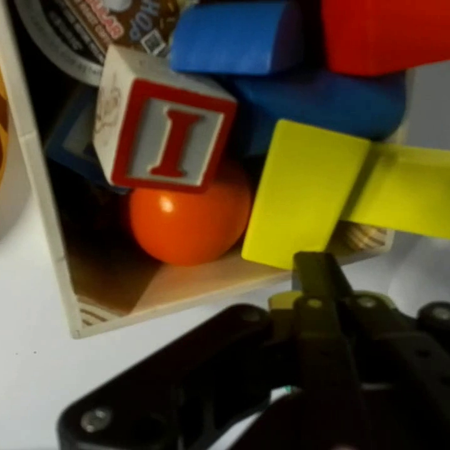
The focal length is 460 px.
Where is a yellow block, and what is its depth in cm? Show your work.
Pixel: (315, 157)
Edges: (259, 186), (342, 209)
Apparent size = √((342 - 259)² + (209 - 186)²) = 86 px
Real size ≈ 2.9 cm
Distance from the camera = focal length × real size / apparent size = 460 × 2.9 / 86 = 15.5 cm
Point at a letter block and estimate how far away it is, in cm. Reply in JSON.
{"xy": [165, 113], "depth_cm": 11.5}
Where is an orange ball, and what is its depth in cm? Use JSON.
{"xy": [187, 225], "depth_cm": 15.7}
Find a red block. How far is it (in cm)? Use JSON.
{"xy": [387, 35], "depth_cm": 13.0}
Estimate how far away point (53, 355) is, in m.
0.221
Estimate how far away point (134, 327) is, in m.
0.234
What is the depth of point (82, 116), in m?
0.135
